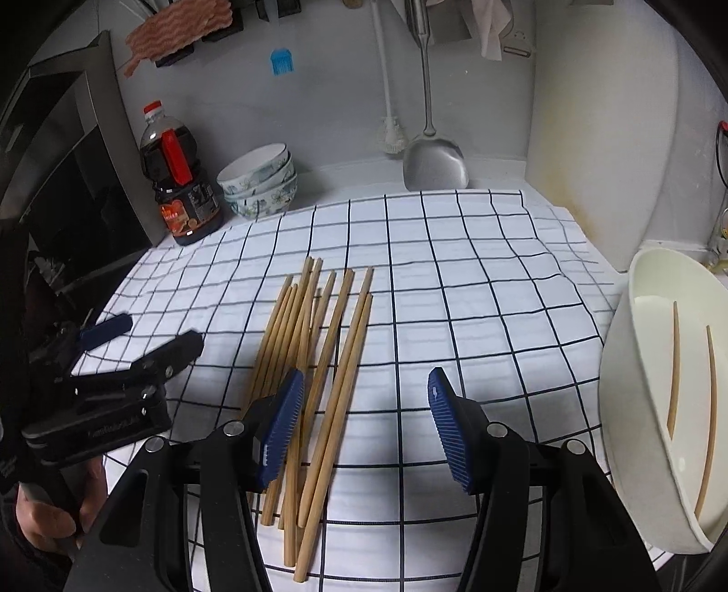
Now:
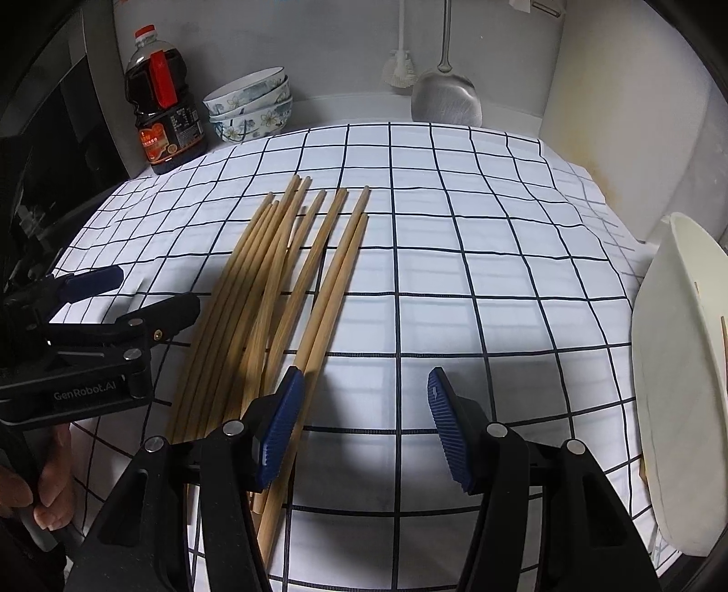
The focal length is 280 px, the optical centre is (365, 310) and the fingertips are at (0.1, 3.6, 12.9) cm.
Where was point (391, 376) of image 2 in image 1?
[394, 426]
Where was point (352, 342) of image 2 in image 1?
[365, 402]
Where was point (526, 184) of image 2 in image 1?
[509, 240]
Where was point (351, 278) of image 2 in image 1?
[361, 351]
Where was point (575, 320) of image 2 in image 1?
[546, 366]
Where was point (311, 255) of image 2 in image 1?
[329, 333]
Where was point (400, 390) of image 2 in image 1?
[401, 437]
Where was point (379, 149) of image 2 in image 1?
[378, 224]
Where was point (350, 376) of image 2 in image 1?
[364, 427]
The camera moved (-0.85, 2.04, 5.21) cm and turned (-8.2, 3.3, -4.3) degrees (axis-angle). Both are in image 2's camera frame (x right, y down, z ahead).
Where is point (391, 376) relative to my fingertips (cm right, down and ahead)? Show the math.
Match in image 1: (394, 426)
Lens distortion: small
Without the rotation = (394, 426) rotated by (8.2, -3.3, 4.3) degrees = (370, 382)
Parallax in x = 370 - 391 = -21 px
Pixels from centre = 370 - 365 = 5 px
Depth = (focal length × move right - pixels from centre × move ahead) / parallax = (280 × (-0.85) - 5 × 5.21) / (-21) = (-238 - 26.05) / (-21) = -264.05 / (-21) = 12.6 cm
Right of the camera = (x - centre x) × depth / focal length = (391 - 365) × 12.6 / 280 = 1.2 cm
Down from the camera = (y - centre y) × depth / focal length = (376 - 310) × 12.6 / 280 = 3.0 cm
Offset = (right, down, depth) - fingertips = (1.2, 3.0, 12.6) - (0.1, 3.6, 12.9) = (1.1, -0.6, -0.3) cm
Is that point where the fingertips would close? yes
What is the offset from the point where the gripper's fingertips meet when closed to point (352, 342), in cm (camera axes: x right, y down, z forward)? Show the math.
Match in image 1: (365, 402)
Lens distortion: too large to triangulate
Depth by eye ≈ 14.6 cm
Right of the camera = (x - centre x) × depth / focal length = (352 - 365) × 14.6 / 280 = -0.7 cm
Down from the camera = (y - centre y) × depth / focal length = (342 - 310) × 14.6 / 280 = 1.7 cm
Offset = (right, down, depth) - fingertips = (-0.7, 1.7, 14.6) - (0.1, 3.6, 12.9) = (-0.8, -1.9, 1.7) cm
Is that point where the fingertips would close? no
